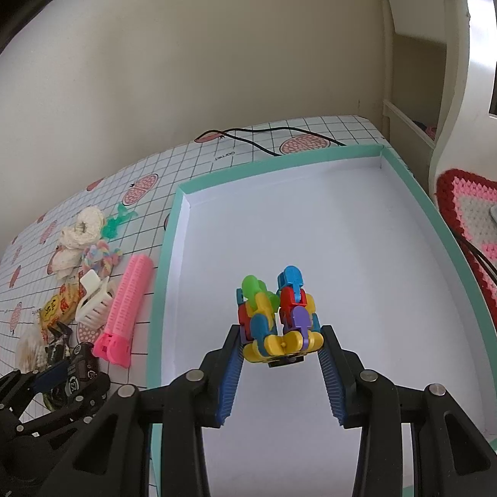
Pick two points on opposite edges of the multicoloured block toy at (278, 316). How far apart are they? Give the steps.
Physical size: about 3.6 cm
Edges: (240, 326), (315, 308)
Size in pixels = sqrt((315 - 240)^2 + (326 - 308)^2) = 77 px
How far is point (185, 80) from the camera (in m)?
0.319
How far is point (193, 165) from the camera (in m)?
0.310
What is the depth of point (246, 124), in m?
0.421
